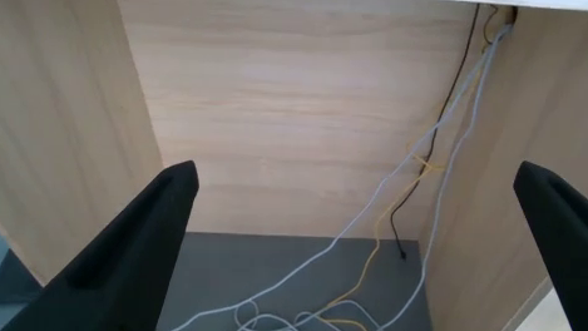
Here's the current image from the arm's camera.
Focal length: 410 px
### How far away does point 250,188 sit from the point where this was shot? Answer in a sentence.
It's about 1.174 metres away.

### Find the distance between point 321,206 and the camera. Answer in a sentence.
I'd estimate 1.201 metres.

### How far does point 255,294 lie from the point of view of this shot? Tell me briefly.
About 1.160 metres from the camera.

